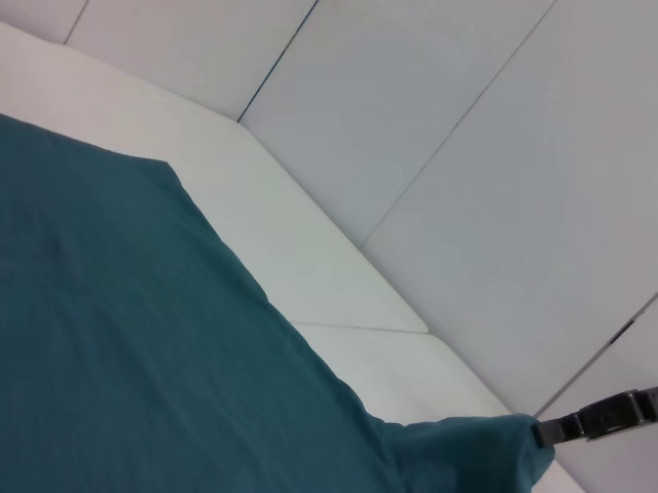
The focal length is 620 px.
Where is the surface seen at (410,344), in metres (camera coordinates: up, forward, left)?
(-0.127, 0.848, -0.120)

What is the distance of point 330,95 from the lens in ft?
3.699

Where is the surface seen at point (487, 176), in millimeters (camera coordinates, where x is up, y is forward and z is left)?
(114, 952, -251)

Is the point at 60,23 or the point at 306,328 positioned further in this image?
the point at 60,23

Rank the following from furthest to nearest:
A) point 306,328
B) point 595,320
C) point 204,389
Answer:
point 595,320 > point 306,328 > point 204,389

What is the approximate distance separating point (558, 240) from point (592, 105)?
7.62 inches

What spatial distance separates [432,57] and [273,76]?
1.057 feet

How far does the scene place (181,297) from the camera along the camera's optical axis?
55.9 centimetres

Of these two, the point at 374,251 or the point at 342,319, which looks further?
the point at 374,251

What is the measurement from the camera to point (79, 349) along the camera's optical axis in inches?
16.71

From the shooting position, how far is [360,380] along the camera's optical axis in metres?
0.662

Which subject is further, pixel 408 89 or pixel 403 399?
pixel 408 89

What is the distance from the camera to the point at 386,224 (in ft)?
3.428

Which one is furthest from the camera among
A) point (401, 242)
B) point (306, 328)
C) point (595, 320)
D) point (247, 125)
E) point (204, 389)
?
point (247, 125)

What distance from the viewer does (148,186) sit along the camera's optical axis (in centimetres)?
70.3

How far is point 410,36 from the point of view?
41.19 inches

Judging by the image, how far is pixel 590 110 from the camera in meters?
0.878

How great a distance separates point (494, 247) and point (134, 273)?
573mm

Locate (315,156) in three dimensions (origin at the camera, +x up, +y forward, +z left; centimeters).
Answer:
(17.2, 113.8, 1.3)

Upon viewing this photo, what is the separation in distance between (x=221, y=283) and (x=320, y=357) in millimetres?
123

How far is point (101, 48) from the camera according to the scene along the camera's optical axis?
959 millimetres

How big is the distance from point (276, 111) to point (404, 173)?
0.306 meters

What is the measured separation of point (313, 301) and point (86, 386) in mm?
380
